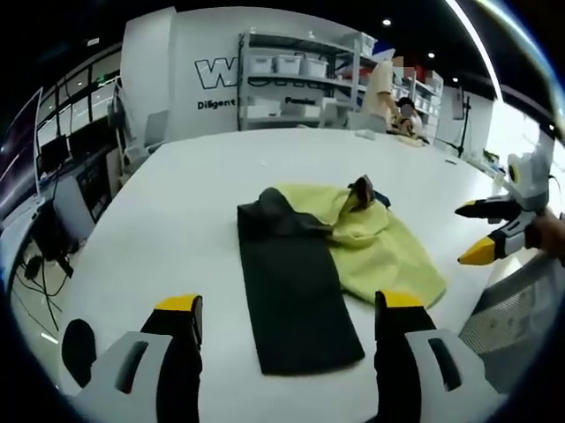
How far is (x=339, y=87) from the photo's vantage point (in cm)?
252.0

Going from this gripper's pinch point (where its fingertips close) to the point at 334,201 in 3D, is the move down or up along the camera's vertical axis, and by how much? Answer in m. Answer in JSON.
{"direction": "up", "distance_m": 0.069}

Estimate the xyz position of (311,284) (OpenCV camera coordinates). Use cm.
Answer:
(2.8, 8.3, 20.3)

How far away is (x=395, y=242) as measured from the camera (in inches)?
10.70

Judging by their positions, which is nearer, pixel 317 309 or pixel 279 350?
pixel 279 350

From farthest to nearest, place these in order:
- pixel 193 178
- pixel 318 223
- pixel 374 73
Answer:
pixel 374 73 > pixel 193 178 > pixel 318 223

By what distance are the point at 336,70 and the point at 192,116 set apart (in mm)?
2402

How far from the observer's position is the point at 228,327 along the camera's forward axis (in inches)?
6.38

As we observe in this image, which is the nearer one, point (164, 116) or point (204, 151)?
point (204, 151)

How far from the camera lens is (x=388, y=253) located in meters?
0.221

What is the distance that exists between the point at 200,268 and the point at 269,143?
2.166 feet

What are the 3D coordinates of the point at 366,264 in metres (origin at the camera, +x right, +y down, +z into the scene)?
(0.100, 0.067, 0.214)

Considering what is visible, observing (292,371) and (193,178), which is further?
(193,178)

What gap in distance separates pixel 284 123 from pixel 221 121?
89.1cm

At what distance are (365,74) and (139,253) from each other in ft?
10.830

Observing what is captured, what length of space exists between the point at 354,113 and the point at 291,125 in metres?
1.288

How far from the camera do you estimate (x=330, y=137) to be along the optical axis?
947mm

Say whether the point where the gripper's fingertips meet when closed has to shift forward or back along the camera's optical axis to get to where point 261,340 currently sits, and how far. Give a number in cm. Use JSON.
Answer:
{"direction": "forward", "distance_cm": 2.8}

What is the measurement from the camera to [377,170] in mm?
557

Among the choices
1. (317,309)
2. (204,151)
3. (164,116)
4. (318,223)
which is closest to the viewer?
(317,309)

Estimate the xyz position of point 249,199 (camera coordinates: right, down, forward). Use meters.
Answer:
(-0.076, -0.024, 0.373)

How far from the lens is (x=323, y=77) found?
1921 millimetres

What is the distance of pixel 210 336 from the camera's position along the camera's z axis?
150 millimetres

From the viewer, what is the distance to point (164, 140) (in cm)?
154.6

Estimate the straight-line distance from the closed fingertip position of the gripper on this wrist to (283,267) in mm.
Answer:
101

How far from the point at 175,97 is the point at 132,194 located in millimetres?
2276

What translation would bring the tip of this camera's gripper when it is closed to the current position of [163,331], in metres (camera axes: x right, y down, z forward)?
(-0.053, 0.004, -0.067)
